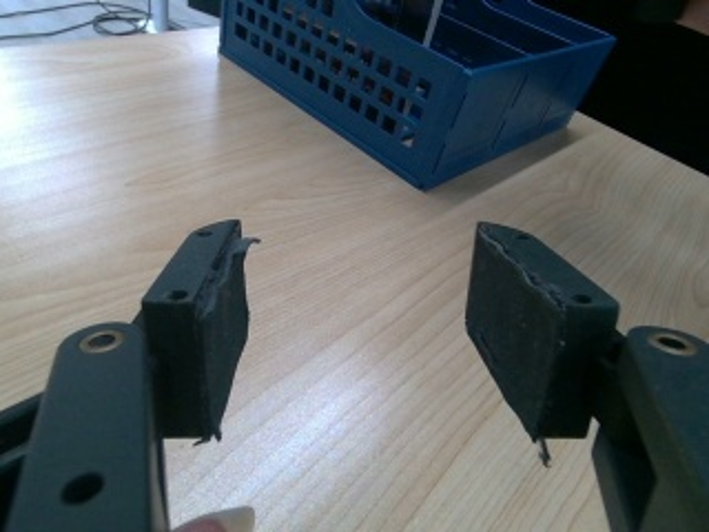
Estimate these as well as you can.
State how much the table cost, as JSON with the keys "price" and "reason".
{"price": null, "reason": "The photo doesn't show what the table cost."}
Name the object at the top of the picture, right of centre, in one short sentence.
It is a blue plastic basket with square holes in its side.
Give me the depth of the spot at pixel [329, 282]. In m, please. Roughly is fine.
0.26
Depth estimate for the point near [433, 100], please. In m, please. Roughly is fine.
0.32
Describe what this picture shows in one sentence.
A robot gripper's two dark jaws are open above a light wood-grain tabletop, with a blue plastic basket standing further back and a fingertip peeking in at the bottom edge.
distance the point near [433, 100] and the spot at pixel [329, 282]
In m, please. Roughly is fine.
0.14
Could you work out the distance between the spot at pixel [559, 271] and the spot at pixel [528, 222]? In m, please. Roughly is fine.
0.28
